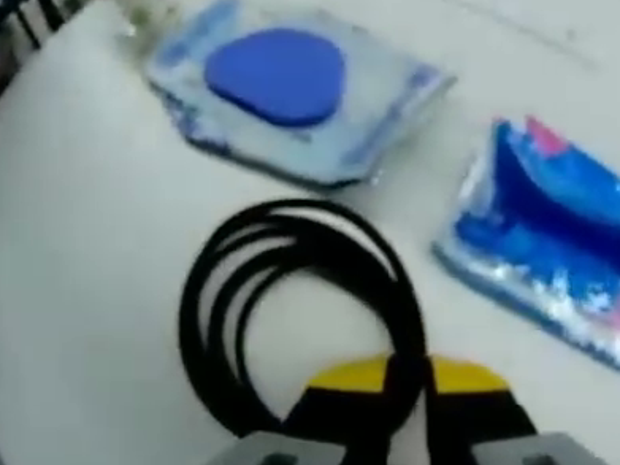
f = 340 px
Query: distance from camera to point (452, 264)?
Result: 136 mm
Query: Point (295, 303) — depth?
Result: 147 mm
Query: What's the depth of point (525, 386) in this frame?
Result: 113 mm
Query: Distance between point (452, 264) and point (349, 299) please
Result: 47 mm
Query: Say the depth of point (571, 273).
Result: 118 mm
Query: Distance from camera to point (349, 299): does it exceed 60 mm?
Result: yes
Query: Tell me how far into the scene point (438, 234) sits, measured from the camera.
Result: 148 mm
